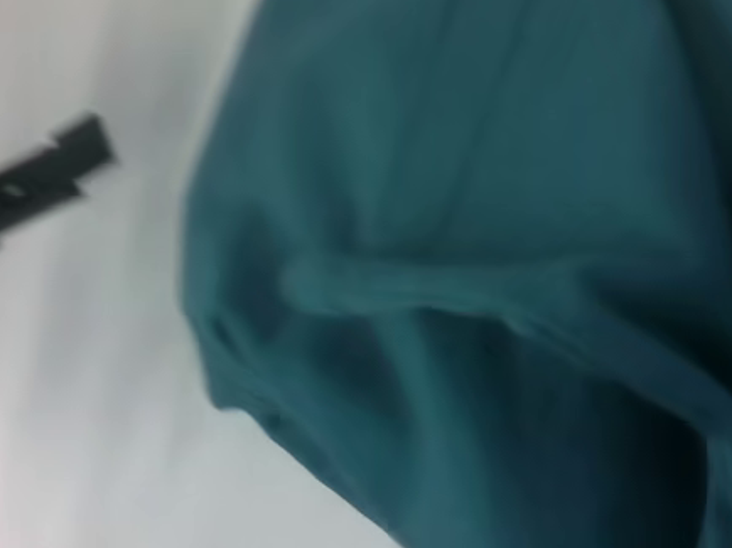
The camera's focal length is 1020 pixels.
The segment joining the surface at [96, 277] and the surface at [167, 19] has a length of 12.1 cm.
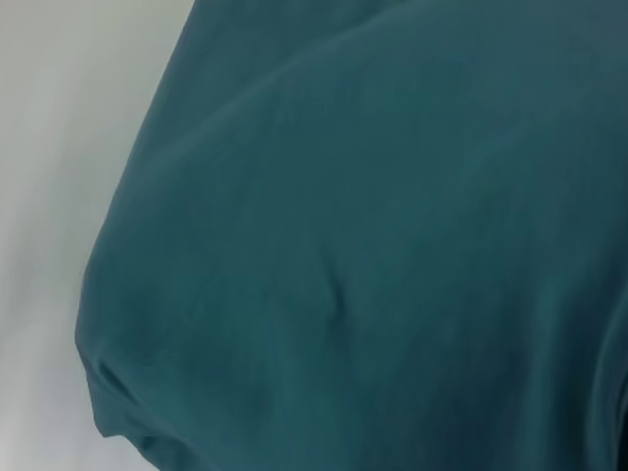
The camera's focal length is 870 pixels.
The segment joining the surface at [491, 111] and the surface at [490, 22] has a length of 3.3 cm.
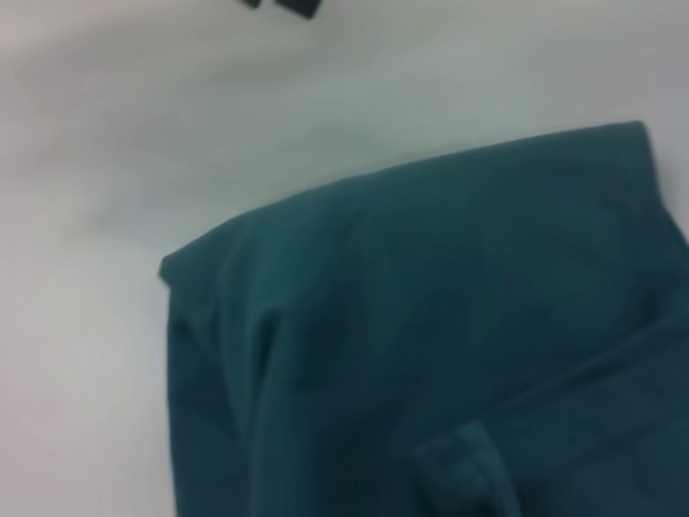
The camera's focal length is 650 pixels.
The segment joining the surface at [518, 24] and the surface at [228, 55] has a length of 16.3 cm.
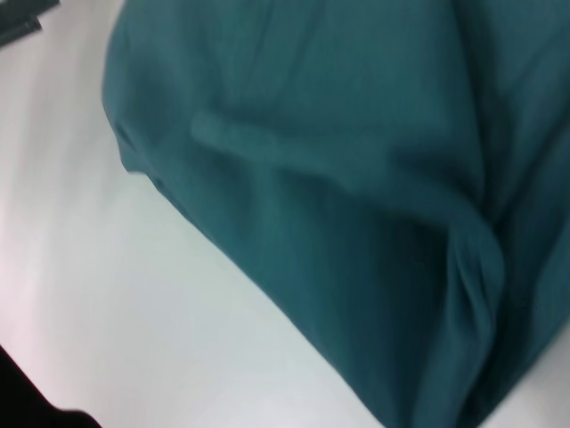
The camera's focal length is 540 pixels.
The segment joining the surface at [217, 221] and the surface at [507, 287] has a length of 13.9 cm.
